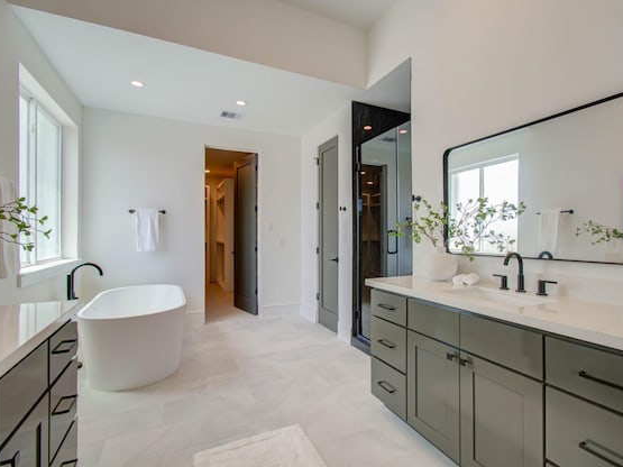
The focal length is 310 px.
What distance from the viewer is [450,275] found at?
2013 mm

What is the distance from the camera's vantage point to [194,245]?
13.9 feet

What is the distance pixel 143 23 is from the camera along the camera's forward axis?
92.7 inches

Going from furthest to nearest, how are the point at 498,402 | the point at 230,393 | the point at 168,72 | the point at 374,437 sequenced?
the point at 168,72
the point at 230,393
the point at 374,437
the point at 498,402

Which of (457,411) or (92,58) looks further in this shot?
(92,58)

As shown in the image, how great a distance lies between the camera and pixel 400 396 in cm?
185

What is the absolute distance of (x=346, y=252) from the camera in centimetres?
358

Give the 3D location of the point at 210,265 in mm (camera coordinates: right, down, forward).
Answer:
(-2666, 852, 8298)

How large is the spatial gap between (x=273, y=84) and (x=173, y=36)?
3.11ft

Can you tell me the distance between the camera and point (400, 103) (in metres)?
3.46

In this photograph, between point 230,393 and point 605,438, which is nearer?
point 605,438

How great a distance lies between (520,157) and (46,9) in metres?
3.18

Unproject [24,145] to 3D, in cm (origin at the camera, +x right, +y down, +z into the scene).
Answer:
(-236, -73, 265)

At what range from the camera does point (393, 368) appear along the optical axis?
1.92 meters

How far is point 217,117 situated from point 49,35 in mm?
1811

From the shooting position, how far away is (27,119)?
272 cm

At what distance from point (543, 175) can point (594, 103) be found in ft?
1.23

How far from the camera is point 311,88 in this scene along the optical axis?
3.15m

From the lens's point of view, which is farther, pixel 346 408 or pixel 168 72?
pixel 168 72

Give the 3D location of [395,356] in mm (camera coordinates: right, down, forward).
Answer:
(534, 774, 1903)

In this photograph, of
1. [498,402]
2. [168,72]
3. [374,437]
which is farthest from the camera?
[168,72]

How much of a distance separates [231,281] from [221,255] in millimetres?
1205

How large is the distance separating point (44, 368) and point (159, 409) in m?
1.39
